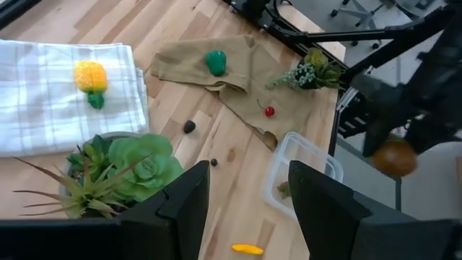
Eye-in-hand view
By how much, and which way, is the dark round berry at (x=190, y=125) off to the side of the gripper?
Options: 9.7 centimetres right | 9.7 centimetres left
9.7 centimetres left
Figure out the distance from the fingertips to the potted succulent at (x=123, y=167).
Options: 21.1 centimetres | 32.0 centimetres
21.1 centimetres
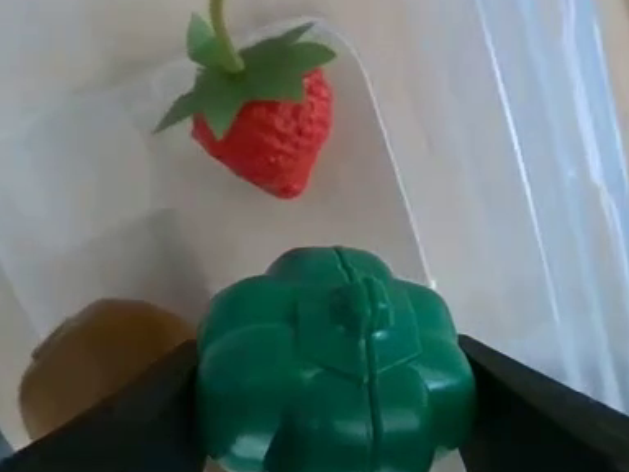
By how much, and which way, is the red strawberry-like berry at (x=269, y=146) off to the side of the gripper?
1.4 centimetres left
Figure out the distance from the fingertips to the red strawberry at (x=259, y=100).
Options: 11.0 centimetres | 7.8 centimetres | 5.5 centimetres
5.5 centimetres
